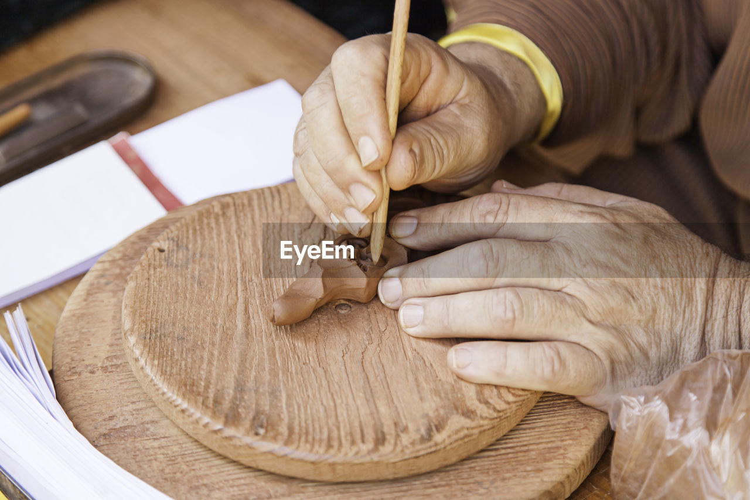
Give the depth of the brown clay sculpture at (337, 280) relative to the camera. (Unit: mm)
376 millimeters
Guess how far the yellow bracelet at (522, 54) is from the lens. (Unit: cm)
47.1 centimeters
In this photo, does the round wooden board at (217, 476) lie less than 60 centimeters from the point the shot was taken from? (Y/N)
Y
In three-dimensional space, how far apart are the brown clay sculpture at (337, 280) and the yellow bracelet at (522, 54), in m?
0.174 meters
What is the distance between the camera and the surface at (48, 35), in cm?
61.0 centimeters
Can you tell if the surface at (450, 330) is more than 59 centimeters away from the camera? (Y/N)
N
